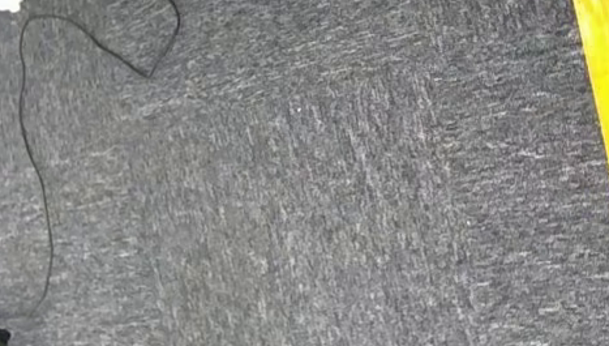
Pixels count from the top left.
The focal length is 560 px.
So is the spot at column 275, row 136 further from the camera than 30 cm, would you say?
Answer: Yes
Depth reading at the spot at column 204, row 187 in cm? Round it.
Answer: Around 81 cm
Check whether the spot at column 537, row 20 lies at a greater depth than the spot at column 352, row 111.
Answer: No
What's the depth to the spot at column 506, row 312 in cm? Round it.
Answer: Around 62 cm
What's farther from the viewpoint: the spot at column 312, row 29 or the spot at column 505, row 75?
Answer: The spot at column 312, row 29
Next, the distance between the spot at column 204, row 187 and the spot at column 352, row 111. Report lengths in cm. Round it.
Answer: Around 25 cm
